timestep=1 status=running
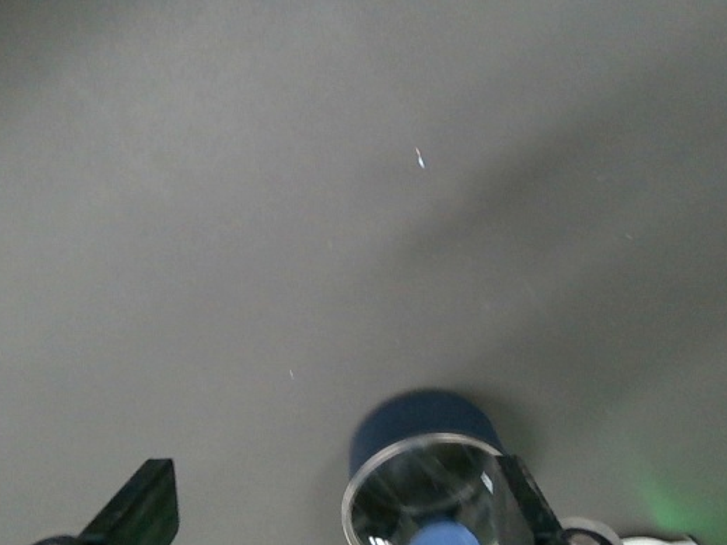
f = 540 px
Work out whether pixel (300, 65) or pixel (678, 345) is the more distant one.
pixel (678, 345)
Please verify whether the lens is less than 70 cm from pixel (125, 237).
yes
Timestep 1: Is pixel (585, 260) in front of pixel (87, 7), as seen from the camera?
no
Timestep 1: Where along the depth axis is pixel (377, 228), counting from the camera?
49.4 cm
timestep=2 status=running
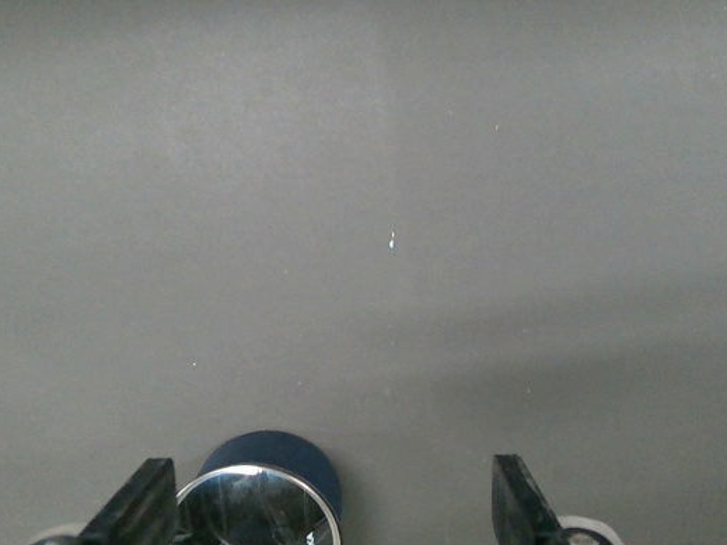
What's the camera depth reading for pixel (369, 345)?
55.8 cm
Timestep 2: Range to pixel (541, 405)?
56.5 cm
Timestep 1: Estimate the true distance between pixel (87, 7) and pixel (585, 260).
47.7 cm
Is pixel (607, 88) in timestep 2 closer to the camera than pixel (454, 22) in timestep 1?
no
